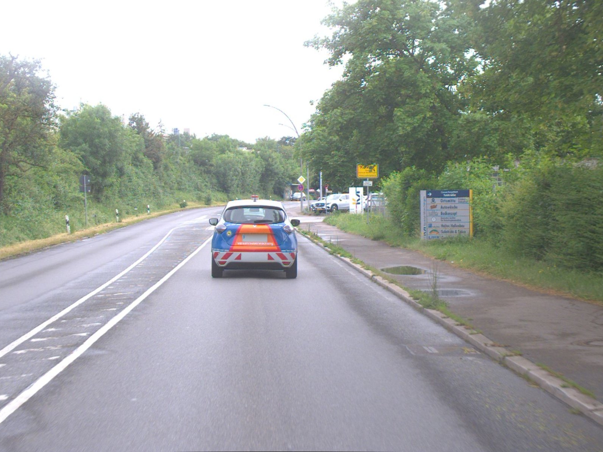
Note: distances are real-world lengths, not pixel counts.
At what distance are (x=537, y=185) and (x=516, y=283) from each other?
6.52 metres

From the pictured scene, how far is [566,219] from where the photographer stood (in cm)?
2568

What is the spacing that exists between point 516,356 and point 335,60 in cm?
3310

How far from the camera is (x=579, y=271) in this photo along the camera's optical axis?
22928 millimetres

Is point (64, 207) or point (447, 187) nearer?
point (447, 187)

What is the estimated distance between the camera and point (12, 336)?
14309 mm

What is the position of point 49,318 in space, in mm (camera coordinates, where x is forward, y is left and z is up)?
(16566, 3235, -1177)

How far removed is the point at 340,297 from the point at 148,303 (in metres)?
3.28

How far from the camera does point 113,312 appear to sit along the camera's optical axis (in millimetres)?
17079

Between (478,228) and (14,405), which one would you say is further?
(478,228)

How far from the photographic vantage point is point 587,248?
23.2 m

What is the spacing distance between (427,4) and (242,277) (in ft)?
66.8

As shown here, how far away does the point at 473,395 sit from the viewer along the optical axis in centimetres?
1021

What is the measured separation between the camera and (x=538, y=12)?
1083 inches

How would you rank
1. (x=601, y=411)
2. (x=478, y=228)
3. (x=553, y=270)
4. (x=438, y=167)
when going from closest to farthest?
(x=601, y=411) < (x=553, y=270) < (x=478, y=228) < (x=438, y=167)

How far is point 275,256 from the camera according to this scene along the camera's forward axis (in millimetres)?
24418

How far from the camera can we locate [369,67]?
135ft

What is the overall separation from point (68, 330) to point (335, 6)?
30494mm

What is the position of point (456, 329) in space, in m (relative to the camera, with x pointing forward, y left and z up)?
(15.60, -1.87, -1.23)

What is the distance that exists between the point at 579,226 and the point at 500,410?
14.5m

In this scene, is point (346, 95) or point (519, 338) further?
point (346, 95)

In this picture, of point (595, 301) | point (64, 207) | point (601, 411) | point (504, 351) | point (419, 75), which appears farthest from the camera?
point (64, 207)

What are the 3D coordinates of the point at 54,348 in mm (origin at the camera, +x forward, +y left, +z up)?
(13157, 2528, -1244)
